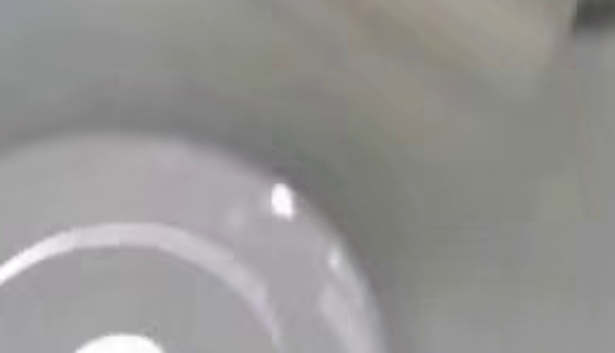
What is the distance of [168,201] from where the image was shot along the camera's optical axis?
425 millimetres

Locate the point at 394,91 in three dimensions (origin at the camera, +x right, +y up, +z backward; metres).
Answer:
(0.052, 0.050, -0.480)

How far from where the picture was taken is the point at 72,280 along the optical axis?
41.3 cm

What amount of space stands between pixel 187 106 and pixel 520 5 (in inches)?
8.39

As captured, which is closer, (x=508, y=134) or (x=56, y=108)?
(x=56, y=108)

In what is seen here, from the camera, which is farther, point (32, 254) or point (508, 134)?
point (508, 134)

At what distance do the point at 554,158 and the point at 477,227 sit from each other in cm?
7.1

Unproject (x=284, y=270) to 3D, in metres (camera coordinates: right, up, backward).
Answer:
(-0.014, -0.054, -0.450)

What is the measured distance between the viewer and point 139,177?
0.416m

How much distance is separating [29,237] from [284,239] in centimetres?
13.9

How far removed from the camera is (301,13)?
0.460 metres

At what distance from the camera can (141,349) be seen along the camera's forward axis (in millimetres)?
426

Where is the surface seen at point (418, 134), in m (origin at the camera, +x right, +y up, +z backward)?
(0.067, 0.025, -0.486)

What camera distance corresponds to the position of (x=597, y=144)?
1.735ft

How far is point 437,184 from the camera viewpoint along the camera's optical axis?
1.608 ft

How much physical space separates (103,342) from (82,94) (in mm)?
134

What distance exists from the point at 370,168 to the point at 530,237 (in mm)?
121

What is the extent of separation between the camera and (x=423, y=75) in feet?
1.596

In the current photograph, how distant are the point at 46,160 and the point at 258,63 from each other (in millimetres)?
131

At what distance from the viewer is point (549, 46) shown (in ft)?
0.940
